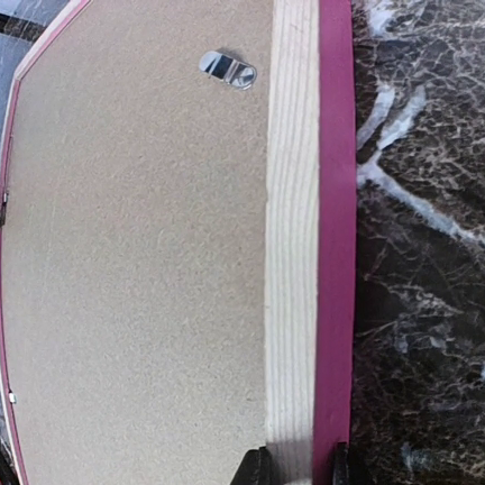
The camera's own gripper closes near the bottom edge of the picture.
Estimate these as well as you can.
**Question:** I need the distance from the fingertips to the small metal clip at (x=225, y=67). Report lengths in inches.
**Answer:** I estimate 4.8 inches.

